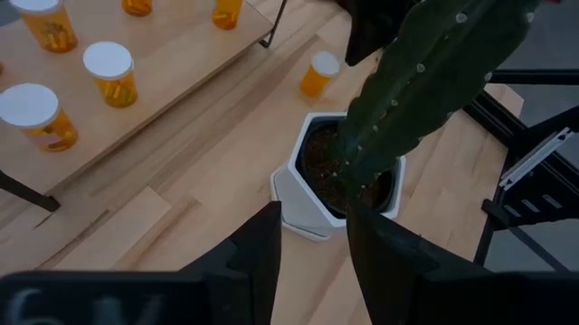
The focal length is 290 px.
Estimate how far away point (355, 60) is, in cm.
42.0
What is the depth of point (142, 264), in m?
0.343
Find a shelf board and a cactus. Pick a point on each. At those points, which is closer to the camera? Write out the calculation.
Shelf board: pixel (182, 50), depth ≈ 41.4 cm
Cactus: pixel (461, 35), depth ≈ 15.5 cm
Comparison: 15.5 < 41.4
Closer: cactus
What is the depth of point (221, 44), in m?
0.438
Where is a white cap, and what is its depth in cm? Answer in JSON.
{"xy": [107, 59], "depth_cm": 30.2}
